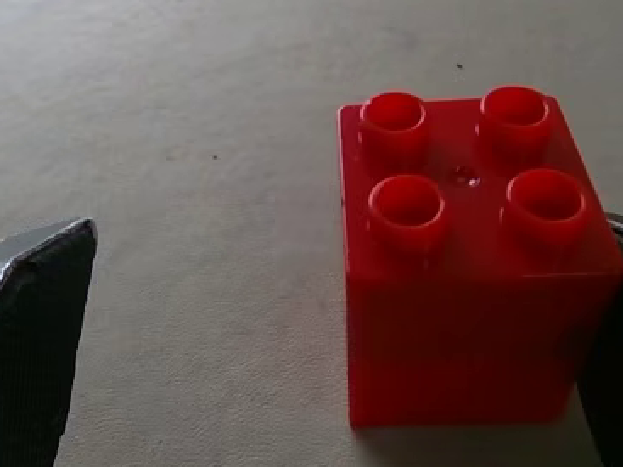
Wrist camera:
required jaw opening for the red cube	3 centimetres
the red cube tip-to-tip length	5 centimetres
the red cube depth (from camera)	7 centimetres
